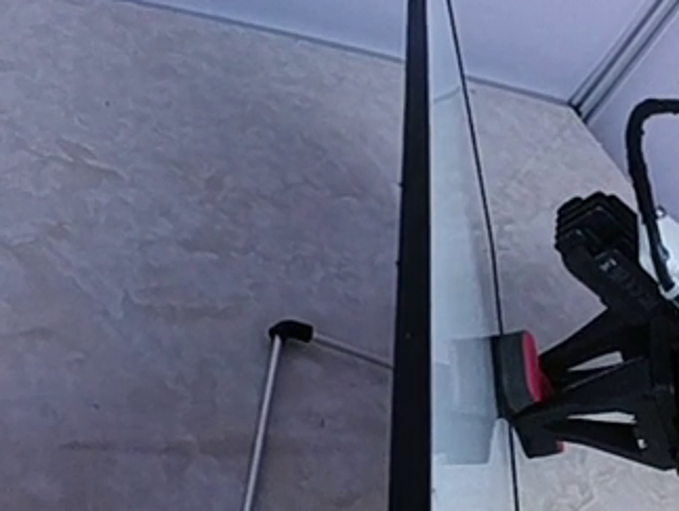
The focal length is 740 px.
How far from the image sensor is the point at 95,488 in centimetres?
31.9

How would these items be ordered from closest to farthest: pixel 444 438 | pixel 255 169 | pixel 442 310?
pixel 444 438, pixel 442 310, pixel 255 169

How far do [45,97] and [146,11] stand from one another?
17.3cm

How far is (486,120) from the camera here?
2.578 feet

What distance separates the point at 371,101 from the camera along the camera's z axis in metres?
0.686

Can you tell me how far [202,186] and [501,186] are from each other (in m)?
0.321

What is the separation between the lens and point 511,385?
1.079 feet

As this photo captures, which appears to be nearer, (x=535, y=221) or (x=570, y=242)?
(x=570, y=242)

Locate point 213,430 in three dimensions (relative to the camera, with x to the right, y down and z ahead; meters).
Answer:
(-0.065, 0.090, 0.373)

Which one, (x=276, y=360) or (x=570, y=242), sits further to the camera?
(x=276, y=360)

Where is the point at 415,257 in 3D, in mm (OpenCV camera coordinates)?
(13, 0, 131)

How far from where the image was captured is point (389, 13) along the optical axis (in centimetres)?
77.5

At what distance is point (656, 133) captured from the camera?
91.9 centimetres

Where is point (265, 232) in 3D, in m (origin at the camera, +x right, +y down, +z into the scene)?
(-0.049, -0.015, 0.495)

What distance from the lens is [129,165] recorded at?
1.560ft

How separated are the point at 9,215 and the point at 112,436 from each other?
0.146 metres

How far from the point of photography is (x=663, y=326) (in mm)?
281

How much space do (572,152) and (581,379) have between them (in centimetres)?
58.1

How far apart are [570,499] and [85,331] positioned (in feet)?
1.034

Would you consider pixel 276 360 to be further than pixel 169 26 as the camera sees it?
No

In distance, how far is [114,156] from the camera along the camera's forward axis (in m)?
0.473

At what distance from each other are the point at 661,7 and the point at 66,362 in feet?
2.839

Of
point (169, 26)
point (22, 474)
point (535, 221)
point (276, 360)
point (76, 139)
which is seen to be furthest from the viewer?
point (535, 221)
